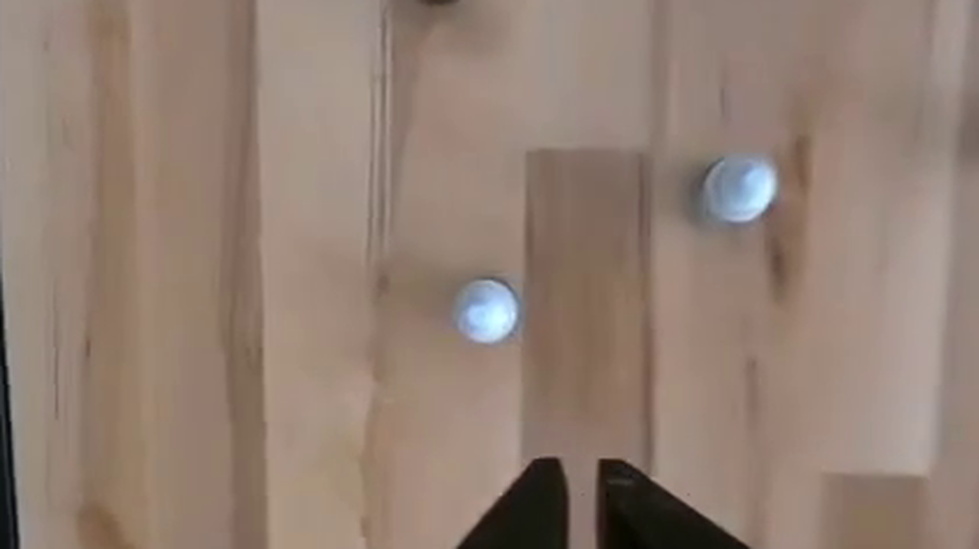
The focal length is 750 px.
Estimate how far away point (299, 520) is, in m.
0.259
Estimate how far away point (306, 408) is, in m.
0.254
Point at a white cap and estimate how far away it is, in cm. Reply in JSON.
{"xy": [489, 309], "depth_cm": 20.4}
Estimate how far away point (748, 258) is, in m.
0.237
